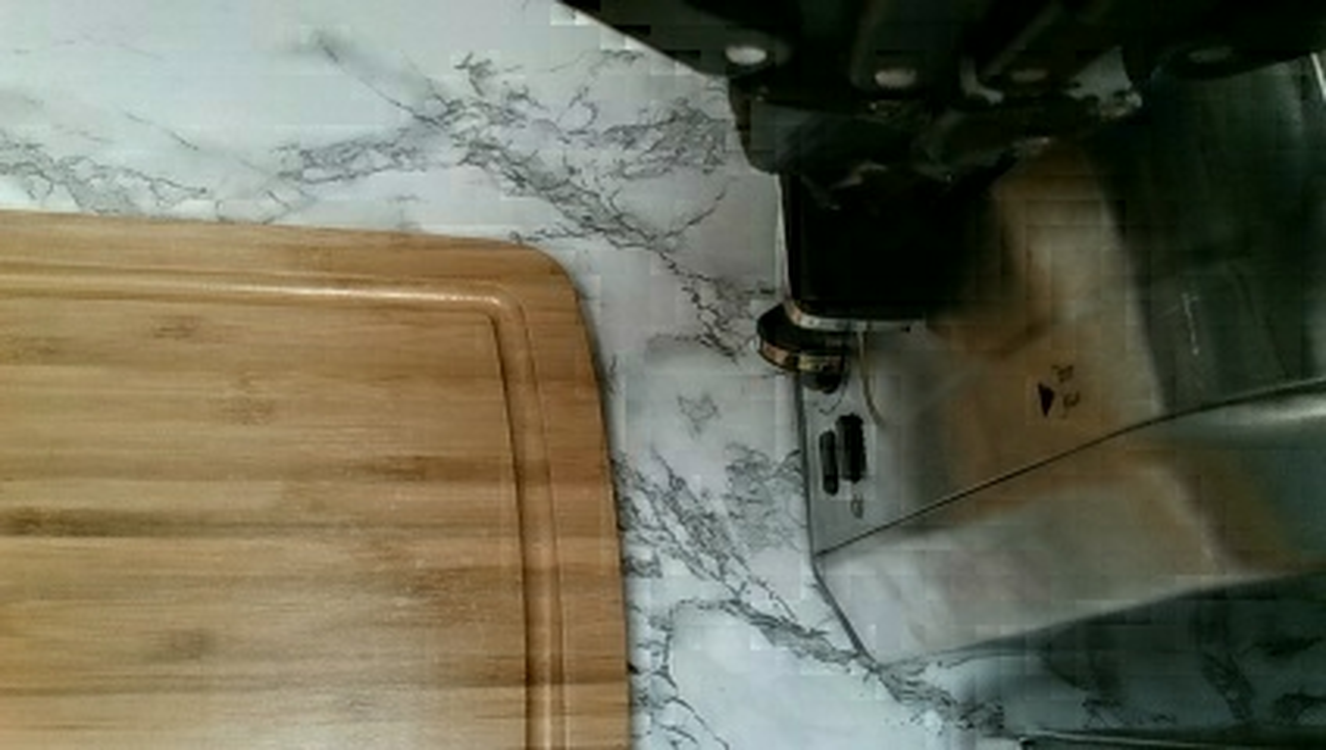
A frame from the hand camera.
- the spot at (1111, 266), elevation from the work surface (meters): 0.159
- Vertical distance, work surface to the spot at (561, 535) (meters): 0.018
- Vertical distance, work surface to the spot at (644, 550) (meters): 0.000
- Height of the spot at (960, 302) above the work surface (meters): 0.124
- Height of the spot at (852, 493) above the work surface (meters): 0.059
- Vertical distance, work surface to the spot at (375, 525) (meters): 0.019
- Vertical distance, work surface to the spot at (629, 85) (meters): 0.000
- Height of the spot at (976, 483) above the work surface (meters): 0.115
